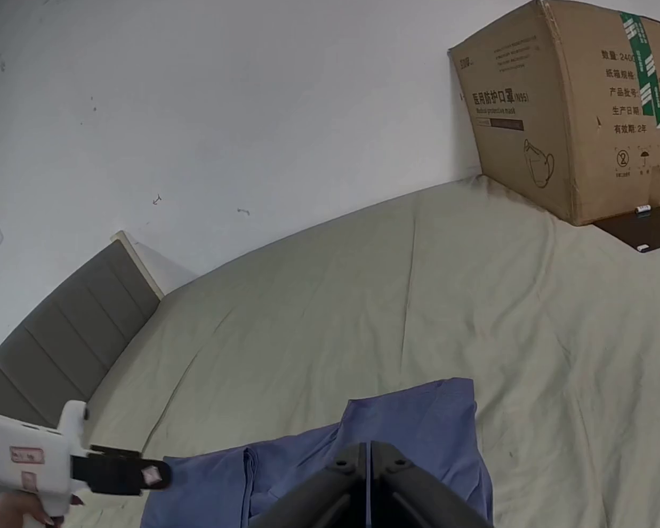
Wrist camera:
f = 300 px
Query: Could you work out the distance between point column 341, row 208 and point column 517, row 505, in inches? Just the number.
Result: 42.8
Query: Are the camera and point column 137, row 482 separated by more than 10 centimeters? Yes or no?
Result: Yes.
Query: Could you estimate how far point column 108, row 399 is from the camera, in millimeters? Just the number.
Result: 678
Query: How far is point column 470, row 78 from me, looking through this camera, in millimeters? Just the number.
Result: 822
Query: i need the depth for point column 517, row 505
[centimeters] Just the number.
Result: 17.0
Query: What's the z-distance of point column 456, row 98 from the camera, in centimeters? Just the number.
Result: 95.0
